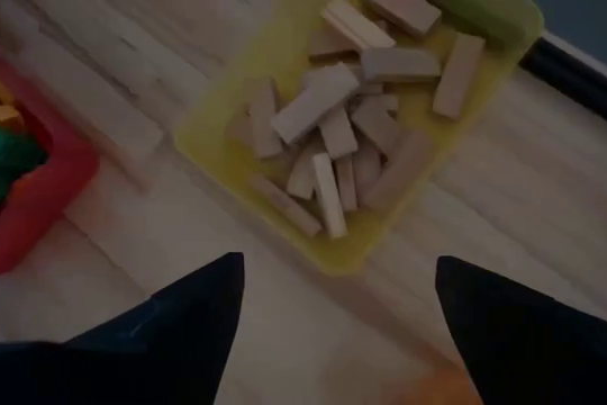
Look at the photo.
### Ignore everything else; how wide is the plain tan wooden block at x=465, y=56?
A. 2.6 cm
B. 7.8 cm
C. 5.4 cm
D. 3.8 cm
A

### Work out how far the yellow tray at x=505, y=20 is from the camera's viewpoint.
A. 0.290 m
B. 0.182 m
A

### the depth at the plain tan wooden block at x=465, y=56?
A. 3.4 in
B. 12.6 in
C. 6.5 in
B

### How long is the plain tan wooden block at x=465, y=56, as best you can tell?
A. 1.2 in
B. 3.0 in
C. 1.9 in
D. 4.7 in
B

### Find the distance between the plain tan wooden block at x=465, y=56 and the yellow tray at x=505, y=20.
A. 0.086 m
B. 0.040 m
B

